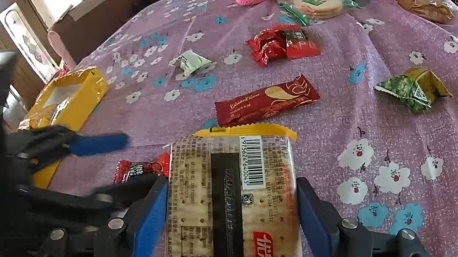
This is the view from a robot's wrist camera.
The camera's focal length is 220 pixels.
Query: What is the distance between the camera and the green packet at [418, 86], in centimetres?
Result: 12.0 centimetres
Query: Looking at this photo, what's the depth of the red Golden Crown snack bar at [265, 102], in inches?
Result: 7.0 inches
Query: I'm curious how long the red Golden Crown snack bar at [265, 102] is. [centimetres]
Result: 8.5 centimetres
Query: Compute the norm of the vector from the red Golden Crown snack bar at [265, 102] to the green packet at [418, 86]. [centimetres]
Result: 12.8 centimetres
